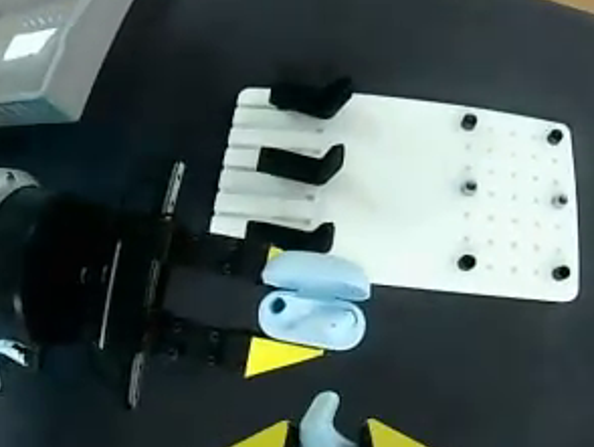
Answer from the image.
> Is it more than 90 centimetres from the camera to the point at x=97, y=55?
No
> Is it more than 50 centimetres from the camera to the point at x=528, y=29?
No
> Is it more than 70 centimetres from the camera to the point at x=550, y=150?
No
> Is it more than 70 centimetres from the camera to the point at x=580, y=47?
No
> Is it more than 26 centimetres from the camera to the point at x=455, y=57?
Yes
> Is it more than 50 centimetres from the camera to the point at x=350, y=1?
No
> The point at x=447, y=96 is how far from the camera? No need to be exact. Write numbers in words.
Thirty-five centimetres
